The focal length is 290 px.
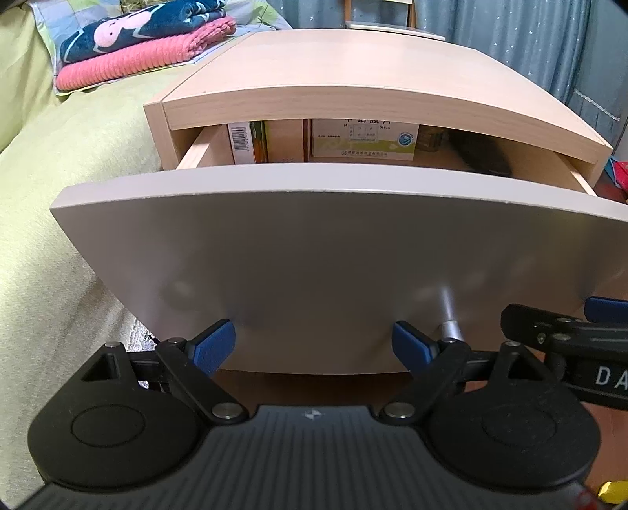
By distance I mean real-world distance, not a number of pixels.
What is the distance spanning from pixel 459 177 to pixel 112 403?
12.8cm

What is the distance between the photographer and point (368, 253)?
0.110 metres

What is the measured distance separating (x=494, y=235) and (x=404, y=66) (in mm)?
186

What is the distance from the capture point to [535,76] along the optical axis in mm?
1160

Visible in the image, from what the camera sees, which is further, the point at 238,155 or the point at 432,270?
the point at 238,155

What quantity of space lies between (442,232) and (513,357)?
2.03 inches

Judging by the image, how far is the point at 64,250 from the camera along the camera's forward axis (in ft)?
0.780

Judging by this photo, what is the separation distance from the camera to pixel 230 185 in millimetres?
93

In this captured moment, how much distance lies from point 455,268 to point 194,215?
0.343 feet

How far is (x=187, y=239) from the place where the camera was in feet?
0.354

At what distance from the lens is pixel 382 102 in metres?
0.168

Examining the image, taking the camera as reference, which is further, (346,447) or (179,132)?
(179,132)

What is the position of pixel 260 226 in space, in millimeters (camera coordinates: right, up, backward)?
(-20, 10, -102)

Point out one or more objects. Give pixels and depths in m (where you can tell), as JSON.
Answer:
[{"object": "folded pink blanket", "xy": [133, 63], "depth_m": 0.533}, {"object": "yellow-green bed cover", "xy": [58, 188]}]

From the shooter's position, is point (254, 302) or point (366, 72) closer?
point (254, 302)

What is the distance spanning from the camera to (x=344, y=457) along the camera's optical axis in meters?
0.048

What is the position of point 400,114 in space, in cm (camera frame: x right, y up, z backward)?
(5.4, 9.2, -17.3)

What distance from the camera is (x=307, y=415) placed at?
0.197 feet
